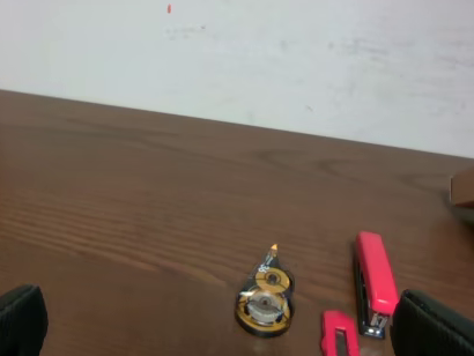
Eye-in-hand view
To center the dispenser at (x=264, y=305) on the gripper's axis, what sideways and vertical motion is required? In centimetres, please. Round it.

Go 4 cm to the right and 15 cm down.

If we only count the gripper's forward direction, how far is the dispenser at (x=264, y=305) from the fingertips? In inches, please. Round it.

About 6 in, forward only.

